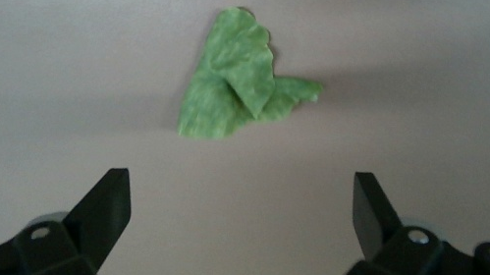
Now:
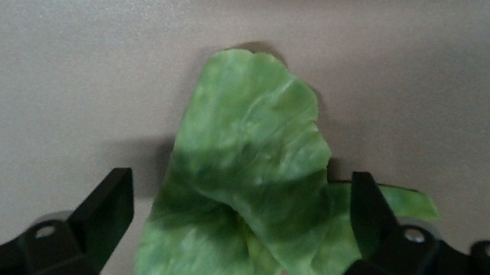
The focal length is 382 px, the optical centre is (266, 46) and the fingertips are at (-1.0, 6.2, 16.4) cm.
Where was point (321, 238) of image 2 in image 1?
[267, 98]
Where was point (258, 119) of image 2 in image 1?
[241, 40]
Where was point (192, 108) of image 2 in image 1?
[211, 34]
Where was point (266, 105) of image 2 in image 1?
[245, 35]
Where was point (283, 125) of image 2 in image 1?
[252, 43]
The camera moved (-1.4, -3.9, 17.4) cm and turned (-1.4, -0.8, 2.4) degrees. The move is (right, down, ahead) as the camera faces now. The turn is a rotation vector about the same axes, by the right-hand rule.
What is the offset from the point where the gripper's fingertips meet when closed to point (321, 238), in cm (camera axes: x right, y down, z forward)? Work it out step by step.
Same point in image 1: (267, 98)
Lens distortion: small
Without the rotation = (267, 98) rotated by (1.4, 0.8, -2.4) degrees = (274, 88)
Parallax in y = 88 - 238 = -150 px
Pixels from centre = 88 - 46 = 42 px
Depth = (focal length * move down - pixels from centre * move ahead) / parallax = (382 * (-3.9) - 42 * 17.4) / (-150) = (-1489.8 - 730.8) / (-150) = -2220.6 / (-150) = 14.8 cm
Right of the camera = (x - centre x) * depth / focal length = (321 - 266) * 14.8 / 382 = 2.1 cm
Down from the camera = (y - centre y) * depth / focal length = (238 - 46) * 14.8 / 382 = 7.4 cm
Offset = (right, down, depth) - fingertips = (2.1, 7.4, 14.8) - (-1.0, 6.2, 16.4) = (3.1, 1.2, -1.6) cm
Between the fingers? maybe
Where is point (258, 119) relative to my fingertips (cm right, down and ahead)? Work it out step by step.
Same point in image 1: (241, 40)
Lens distortion: small
Without the rotation = (241, 40) rotated by (1.4, 0.8, -2.4) degrees = (246, 32)
Parallax in y = 32 - 119 = -87 px
Pixels from centre = 32 - 46 = -14 px
Depth = (focal length * move down - pixels from centre * move ahead) / parallax = (382 * (-3.9) - (-14) * 17.4) / (-87) = (-1489.8 - (-243.6)) / (-87) = -1246.2 / (-87) = 14.3 cm
Right of the camera = (x - centre x) * depth / focal length = (258 - 266) * 14.3 / 382 = -0.3 cm
Down from the camera = (y - centre y) * depth / focal length = (119 - 46) * 14.3 / 382 = 2.7 cm
Offset = (right, down, depth) - fingertips = (-0.3, 2.7, 14.3) - (-1.0, 6.2, 16.4) = (0.7, -3.5, -2.1) cm
Between the fingers? no
